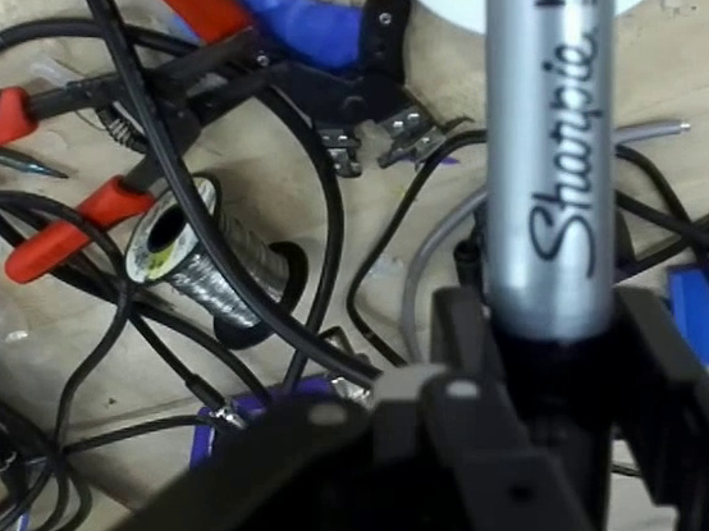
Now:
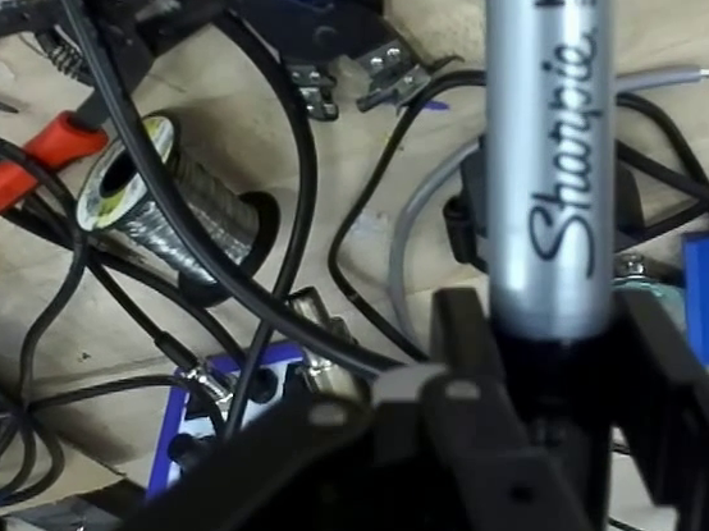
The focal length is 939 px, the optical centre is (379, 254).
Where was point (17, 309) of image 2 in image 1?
[53, 358]
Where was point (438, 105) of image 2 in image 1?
[450, 161]
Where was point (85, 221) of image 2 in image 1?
[135, 274]
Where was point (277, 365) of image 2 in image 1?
hidden
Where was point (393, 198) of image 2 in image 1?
[408, 244]
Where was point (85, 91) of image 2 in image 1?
[136, 158]
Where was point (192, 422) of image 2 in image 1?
hidden
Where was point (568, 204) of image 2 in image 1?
moved
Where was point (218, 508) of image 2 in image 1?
on the gripper
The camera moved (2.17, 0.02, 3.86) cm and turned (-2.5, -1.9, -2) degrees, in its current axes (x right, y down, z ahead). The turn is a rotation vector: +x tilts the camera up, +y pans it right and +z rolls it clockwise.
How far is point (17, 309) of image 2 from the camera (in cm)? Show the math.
In image 1: (53, 358)
Lens distortion: small
Corrected for the turn = (53, 358) rotated by (2.5, 1.9, 2) degrees = (86, 305)
Disparity in x = 86 - 17 = 69 px
Pixels from centre = 86 - 379 = -293 px
Depth = (focal length * move right - pixels from centre * move ahead) / disparity = (939 * 2.17 - (-293) * 3.86) / 69 = (2037.63 - (-1130.98)) / 69 = 3168.61 / 69 = 45.9 cm
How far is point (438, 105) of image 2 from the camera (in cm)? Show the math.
In image 1: (450, 161)
Lens distortion: small
Corrected for the turn = (450, 161) rotated by (2.5, 1.9, 2) degrees = (486, 122)
Disparity in x = 486 - 438 = 48 px
Pixels from centre = 486 - 379 = 107 px
Depth = (focal length * move right - pixels from centre * move ahead) / disparity = (939 * 2.17 - 107 * 3.86) / 48 = (2037.63 - 413.02) / 48 = 1624.61 / 48 = 33.8 cm
